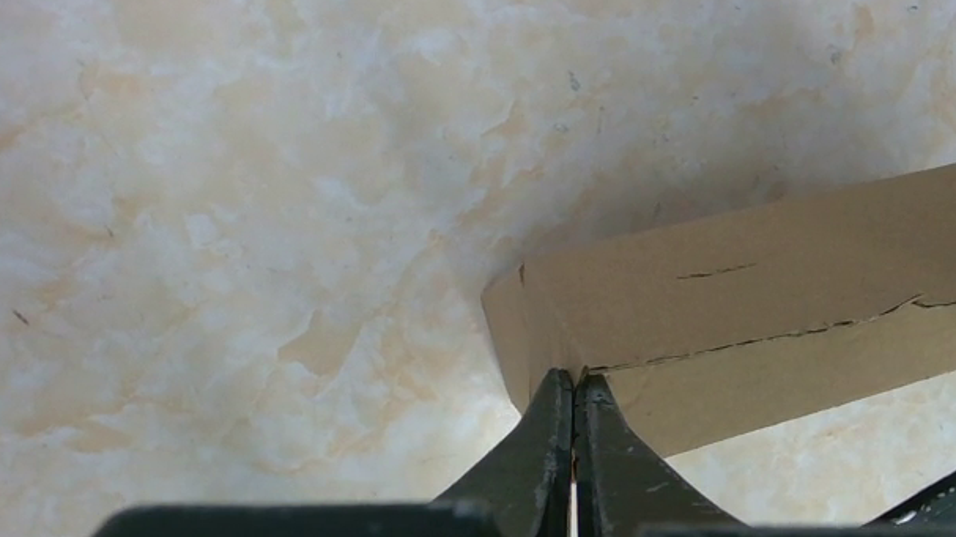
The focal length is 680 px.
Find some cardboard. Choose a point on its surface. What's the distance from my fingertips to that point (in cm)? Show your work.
Where the fingertips would meet: at (576, 389), depth ~ 14.9 cm
Cardboard: at (753, 315), depth ~ 16.3 cm
Ahead = object depth - fingertip depth = 16.3 - 14.9 = 1.4 cm
Right of the fingertips ~ 4.2 cm
Down from the fingertips ~ -1.6 cm
Total distance = sqrt(ahead**2 + right**2 + down**2) = sqrt(1.4**2 + 4.2**2 + (-1.6)**2) = 4.7 cm
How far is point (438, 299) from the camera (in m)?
0.35
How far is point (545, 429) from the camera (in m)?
0.11
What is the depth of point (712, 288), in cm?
17.0
